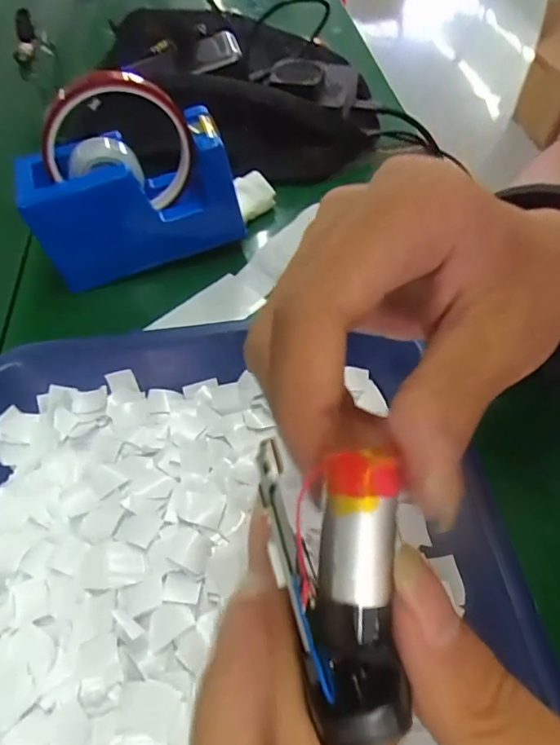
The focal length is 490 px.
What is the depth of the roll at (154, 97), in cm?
29.7
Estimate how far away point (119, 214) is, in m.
0.307
